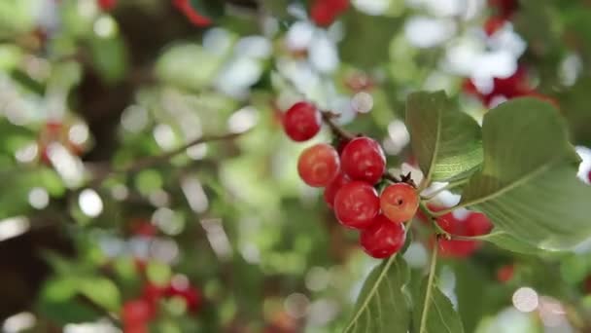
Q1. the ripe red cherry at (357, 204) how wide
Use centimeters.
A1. 1.1

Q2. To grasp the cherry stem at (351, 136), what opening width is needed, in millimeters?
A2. 2

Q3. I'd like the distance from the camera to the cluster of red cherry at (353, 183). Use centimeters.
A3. 31.7

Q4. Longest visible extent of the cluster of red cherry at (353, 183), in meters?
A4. 0.044

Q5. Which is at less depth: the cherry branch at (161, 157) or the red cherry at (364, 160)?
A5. red cherry

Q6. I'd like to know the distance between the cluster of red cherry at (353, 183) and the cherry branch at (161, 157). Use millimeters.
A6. 116

